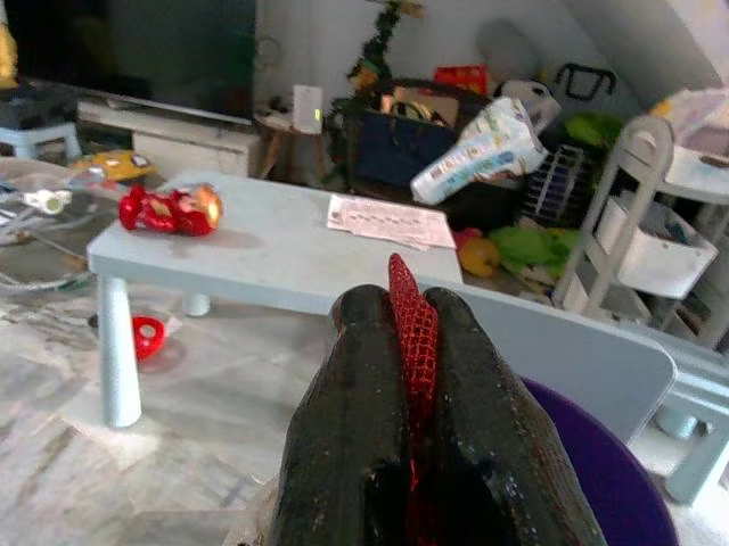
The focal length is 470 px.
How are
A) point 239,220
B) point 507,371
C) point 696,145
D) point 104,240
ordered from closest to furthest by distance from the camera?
1. point 507,371
2. point 104,240
3. point 239,220
4. point 696,145

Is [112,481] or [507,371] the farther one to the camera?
[112,481]

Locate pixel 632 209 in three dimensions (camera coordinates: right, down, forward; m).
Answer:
(0.764, -0.178, 1.332)

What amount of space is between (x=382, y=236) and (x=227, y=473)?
640mm

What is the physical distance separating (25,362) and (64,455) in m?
0.336

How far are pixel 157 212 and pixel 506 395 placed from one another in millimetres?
959

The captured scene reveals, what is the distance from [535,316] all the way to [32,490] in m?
1.022

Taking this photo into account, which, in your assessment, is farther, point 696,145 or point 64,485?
point 696,145

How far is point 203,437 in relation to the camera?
1095 mm

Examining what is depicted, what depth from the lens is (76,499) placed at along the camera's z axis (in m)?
0.928

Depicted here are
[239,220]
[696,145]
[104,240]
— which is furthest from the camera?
[696,145]

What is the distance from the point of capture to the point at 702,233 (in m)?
1.372

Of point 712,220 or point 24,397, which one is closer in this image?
point 24,397

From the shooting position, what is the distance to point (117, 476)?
38.55 inches

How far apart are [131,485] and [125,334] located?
31.8cm

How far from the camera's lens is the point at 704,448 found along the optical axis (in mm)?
1109

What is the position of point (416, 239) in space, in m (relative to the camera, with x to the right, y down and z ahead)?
(0.116, -0.077, 1.113)

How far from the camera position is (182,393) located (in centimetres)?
119.5

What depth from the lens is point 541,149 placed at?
4.717 ft

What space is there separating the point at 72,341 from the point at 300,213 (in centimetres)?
74.6

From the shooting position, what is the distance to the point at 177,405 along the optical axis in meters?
1.158

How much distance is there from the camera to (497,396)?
0.062 metres

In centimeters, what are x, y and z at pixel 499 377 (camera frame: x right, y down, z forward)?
(1.8, 1.5, 6.5)
